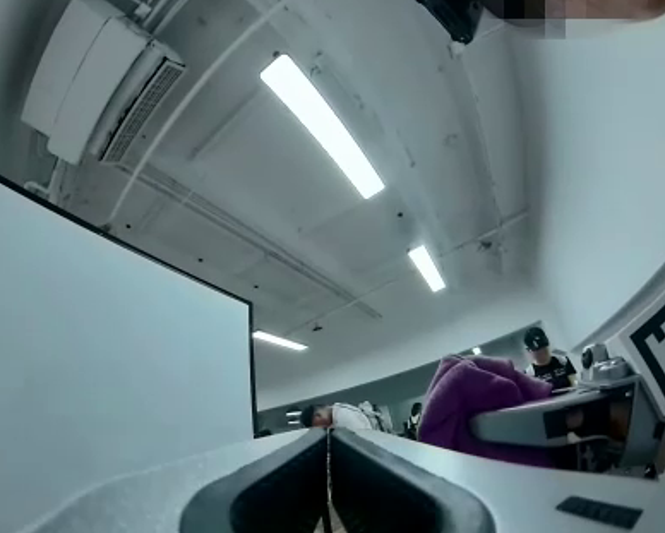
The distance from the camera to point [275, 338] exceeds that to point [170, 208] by 1.3 m.
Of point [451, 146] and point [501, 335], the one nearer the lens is point [451, 146].
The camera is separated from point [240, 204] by 2.6 m.
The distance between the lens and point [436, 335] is 4.2 m.
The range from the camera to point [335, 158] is 1.7 m.
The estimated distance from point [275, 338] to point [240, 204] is 2.2 m.
